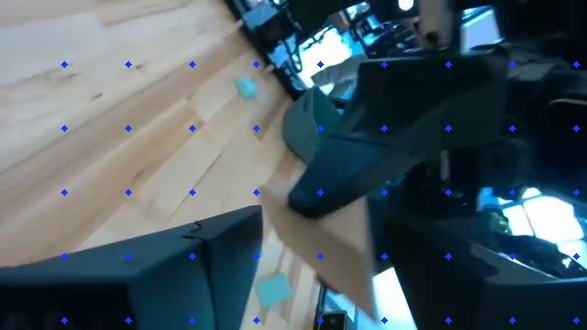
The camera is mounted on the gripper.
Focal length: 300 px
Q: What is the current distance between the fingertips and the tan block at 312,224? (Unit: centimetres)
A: 1.6
